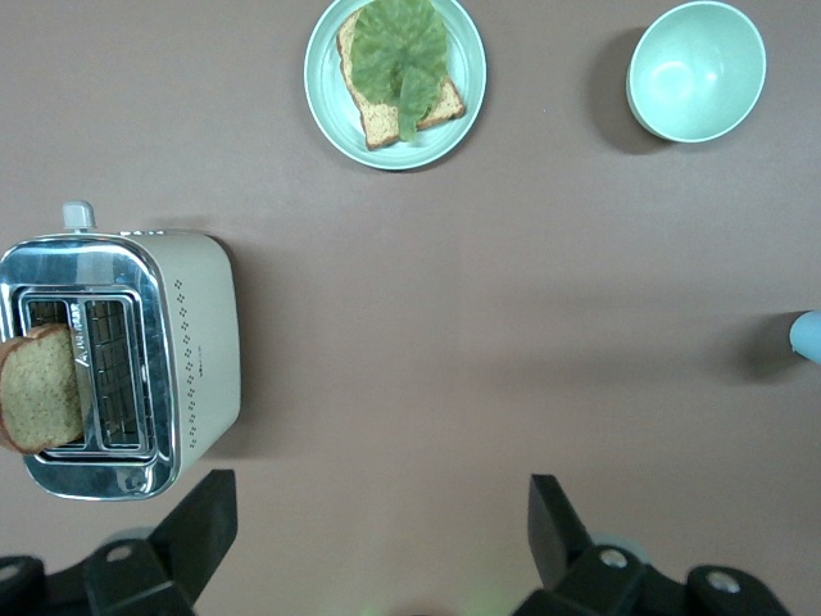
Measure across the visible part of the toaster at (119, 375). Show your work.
Actual span ≈ 25.2 cm
Edge pixels: (119, 232), (119, 499)
Span in the image = 499 − 232 = 267 px
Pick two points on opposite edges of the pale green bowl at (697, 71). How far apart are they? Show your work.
Actual span ≈ 13.3 cm
Edge pixels: (629, 71), (765, 71)
Span in the image = 765 − 629 = 136 px
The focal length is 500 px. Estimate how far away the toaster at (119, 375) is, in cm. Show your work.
Distance = focal length × actual span ÷ span in the image = 500 × 25.2 ÷ 267 = 47.2 cm
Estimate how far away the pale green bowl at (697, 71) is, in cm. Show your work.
Distance = focal length × actual span ÷ span in the image = 500 × 13.3 ÷ 136 = 48.9 cm
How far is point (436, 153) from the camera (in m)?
0.557
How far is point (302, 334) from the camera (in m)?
0.618
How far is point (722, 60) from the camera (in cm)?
52.9
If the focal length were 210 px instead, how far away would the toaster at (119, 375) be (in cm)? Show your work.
Distance = focal length × actual span ÷ span in the image = 210 × 25.2 ÷ 267 = 19.8 cm
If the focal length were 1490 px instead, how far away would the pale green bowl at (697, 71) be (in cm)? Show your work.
Distance = focal length × actual span ÷ span in the image = 1490 × 13.3 ÷ 136 = 145.7 cm
